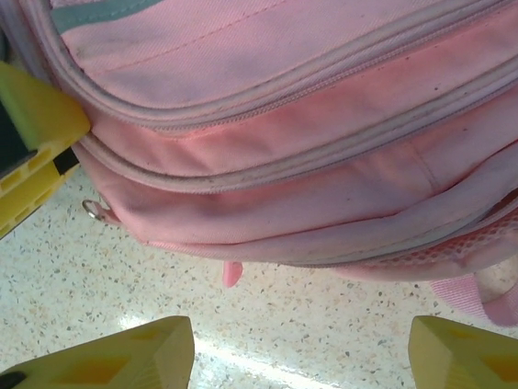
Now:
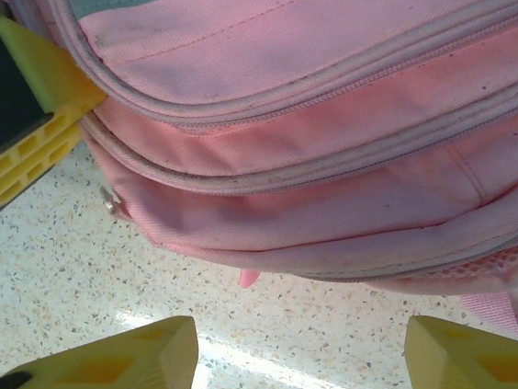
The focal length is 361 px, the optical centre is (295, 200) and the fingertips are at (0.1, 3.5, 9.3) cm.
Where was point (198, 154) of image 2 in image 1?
[177, 157]
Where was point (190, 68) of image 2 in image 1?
[165, 75]
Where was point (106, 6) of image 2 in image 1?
[86, 21]
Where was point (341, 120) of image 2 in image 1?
[306, 122]
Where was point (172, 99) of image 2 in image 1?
[148, 104]
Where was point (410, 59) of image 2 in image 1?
[364, 62]
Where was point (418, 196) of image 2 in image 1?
[375, 189]
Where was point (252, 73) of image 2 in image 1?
[221, 78]
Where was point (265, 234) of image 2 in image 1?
[238, 228]
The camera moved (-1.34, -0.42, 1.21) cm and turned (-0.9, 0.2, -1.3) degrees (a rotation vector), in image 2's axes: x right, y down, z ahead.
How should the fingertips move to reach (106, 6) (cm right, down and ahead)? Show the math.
Match in image 1: (86, 21)
Lens distortion: small
Without the rotation = (86, 21) rotated by (0.9, -0.2, 1.3) degrees = (87, 9)
Shift in x = 87 - 106 = -19 px
Pixels from centre = 87 - 295 = -208 px
Depth = (focal length * move right - pixels from centre * move ahead) / shift = (361 * (-1.34) - (-208) * 1.21) / (-19) = (-483.74 - (-251.68)) / (-19) = -232.06 / (-19) = 12.2 cm
Right of the camera = (x - centre x) * depth / focal length = (106 - 295) * 12.2 / 361 = -6.4 cm
Down from the camera = (y - centre y) * depth / focal length = (6 - 200) * 12.2 / 361 = -6.6 cm
Offset = (right, down, depth) - fingertips = (-6.4, -6.6, 12.2) - (0.1, 3.5, 9.3) = (-6.5, -10.1, 2.9) cm
Between the fingers? no
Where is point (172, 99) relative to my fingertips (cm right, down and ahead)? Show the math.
Match in image 1: (148, 104)
Lens distortion: small
Without the rotation = (148, 104) rotated by (0.9, -0.2, 1.3) degrees = (148, 94)
Shift in x = 148 - 172 = -24 px
Pixels from centre = 148 - 295 = -147 px
Depth = (focal length * move right - pixels from centre * move ahead) / shift = (361 * (-1.34) - (-147) * 1.21) / (-24) = (-483.74 - (-177.87)) / (-24) = -305.87 / (-24) = 12.7 cm
Right of the camera = (x - centre x) * depth / focal length = (172 - 295) * 12.7 / 361 = -4.3 cm
Down from the camera = (y - centre y) * depth / focal length = (99 - 200) * 12.7 / 361 = -3.6 cm
Offset = (right, down, depth) - fingertips = (-4.3, -3.6, 12.7) - (0.1, 3.5, 9.3) = (-4.4, -7.1, 3.4) cm
Between the fingers? no
